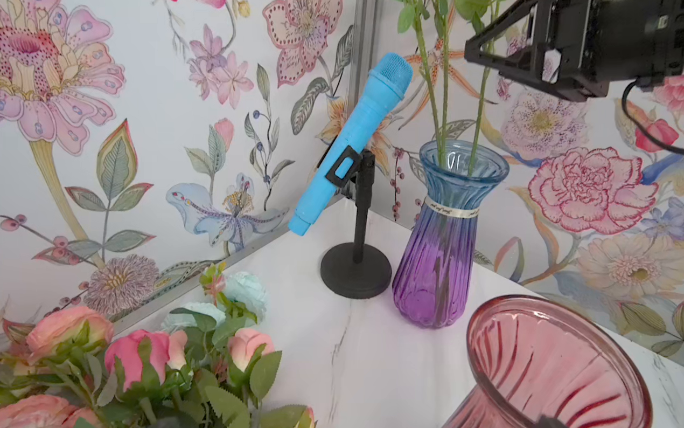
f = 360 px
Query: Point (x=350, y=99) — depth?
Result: 716 millimeters.
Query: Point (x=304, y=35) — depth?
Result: 572 millimeters.
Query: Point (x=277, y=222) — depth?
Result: 678 millimeters.
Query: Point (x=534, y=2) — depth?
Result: 275 millimeters.
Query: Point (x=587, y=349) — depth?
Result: 219 millimeters.
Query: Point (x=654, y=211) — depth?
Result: 488 millimeters.
